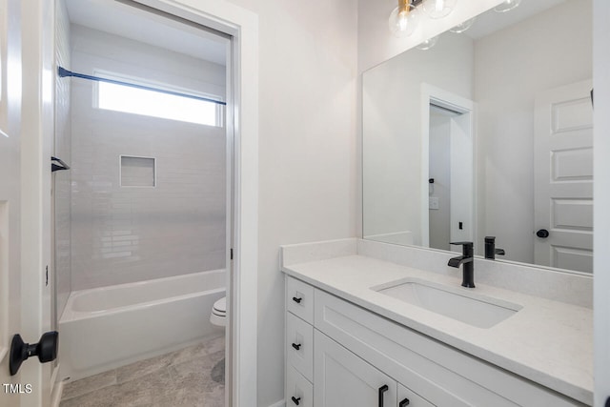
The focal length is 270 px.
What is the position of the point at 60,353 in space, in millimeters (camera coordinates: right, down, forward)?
(-1609, 985, 1767)

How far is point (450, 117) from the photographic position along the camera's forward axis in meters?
1.31

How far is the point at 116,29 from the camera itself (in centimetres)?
233

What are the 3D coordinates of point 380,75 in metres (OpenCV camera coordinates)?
(0.45, -0.75, 1.58)

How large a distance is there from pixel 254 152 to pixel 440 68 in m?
1.01

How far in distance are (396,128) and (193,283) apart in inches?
97.5

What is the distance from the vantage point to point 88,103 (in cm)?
229

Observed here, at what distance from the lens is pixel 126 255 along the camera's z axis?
2490mm

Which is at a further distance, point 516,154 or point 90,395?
point 90,395

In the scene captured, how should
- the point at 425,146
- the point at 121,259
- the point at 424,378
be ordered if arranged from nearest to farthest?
the point at 424,378
the point at 425,146
the point at 121,259

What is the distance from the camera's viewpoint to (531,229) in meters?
1.06

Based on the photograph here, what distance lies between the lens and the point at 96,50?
2332 mm

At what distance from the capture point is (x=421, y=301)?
3.97 ft

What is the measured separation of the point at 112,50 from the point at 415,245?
297 cm

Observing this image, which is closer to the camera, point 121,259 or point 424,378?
point 424,378

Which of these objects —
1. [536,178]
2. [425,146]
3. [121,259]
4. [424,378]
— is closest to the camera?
[424,378]

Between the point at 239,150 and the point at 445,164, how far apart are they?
3.38 feet

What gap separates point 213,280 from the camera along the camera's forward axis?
294 cm

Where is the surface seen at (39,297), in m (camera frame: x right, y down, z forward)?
(-0.69, 0.25, 0.70)

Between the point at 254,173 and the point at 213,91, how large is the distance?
2.10 metres

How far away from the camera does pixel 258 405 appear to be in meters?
1.37

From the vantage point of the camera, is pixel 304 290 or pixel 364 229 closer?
pixel 304 290

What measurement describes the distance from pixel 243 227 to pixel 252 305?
1.31 feet
